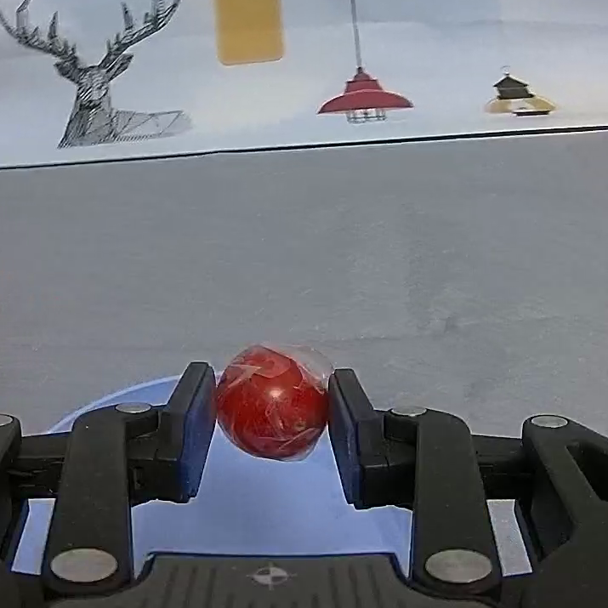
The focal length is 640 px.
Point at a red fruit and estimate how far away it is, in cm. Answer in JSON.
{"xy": [271, 404], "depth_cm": 13.1}
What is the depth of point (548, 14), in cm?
53.8
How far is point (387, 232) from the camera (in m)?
0.407
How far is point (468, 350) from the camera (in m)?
0.320
